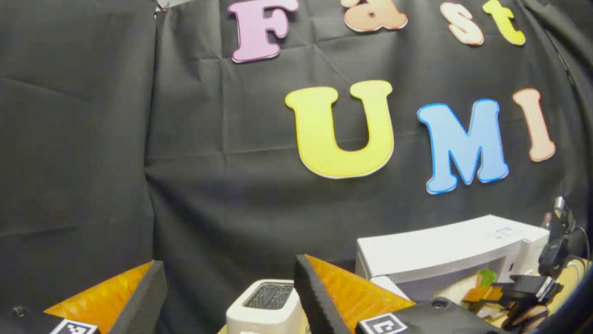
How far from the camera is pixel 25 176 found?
359 mm

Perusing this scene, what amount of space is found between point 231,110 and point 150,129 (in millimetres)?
312

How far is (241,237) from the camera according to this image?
806 millimetres

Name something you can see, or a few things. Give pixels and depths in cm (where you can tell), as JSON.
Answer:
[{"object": "sandwich", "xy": [486, 277]}, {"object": "white toaster", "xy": [264, 320], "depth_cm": 43.1}, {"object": "microwave", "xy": [450, 249]}]

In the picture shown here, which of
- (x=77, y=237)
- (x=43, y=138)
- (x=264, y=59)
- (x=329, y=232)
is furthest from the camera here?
(x=264, y=59)

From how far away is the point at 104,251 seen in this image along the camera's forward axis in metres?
0.56

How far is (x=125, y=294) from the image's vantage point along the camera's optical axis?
0.303 ft

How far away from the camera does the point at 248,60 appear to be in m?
0.93

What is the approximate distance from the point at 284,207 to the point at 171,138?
46.7cm

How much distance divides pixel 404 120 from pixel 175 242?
88.5 centimetres

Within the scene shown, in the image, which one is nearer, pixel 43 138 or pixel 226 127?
pixel 43 138

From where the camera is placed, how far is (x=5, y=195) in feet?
0.98

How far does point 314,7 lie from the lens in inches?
37.01

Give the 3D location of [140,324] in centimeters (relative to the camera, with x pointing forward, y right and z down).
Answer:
(8.2, -5.9, 8.0)

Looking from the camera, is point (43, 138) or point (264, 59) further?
point (264, 59)

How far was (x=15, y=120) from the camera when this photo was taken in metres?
0.33

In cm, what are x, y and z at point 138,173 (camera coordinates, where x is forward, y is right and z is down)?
(76.5, -50.8, 3.3)

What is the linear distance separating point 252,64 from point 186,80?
261 mm
